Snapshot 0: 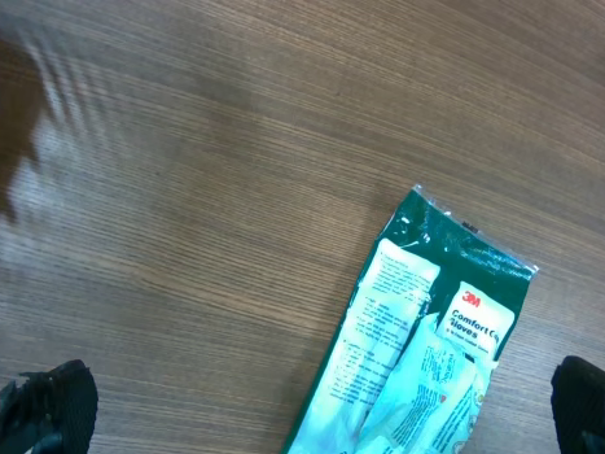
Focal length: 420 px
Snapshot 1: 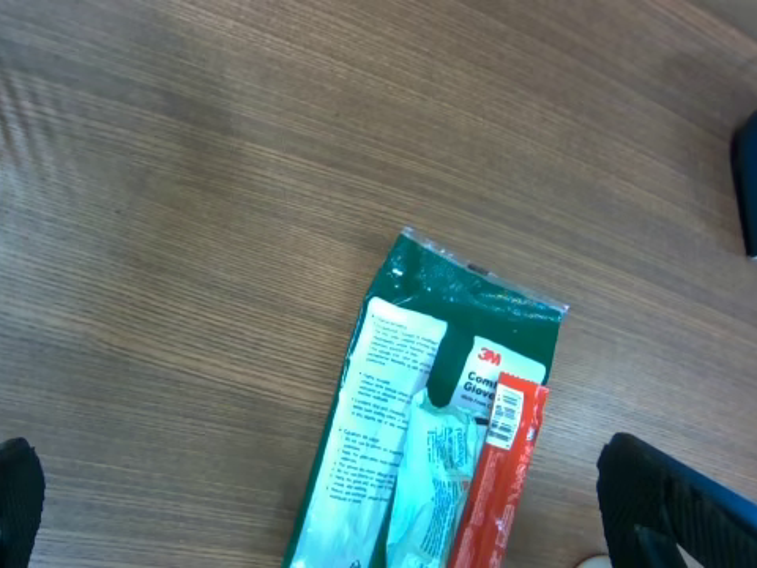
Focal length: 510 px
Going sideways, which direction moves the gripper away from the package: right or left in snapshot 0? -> left
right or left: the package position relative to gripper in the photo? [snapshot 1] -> right
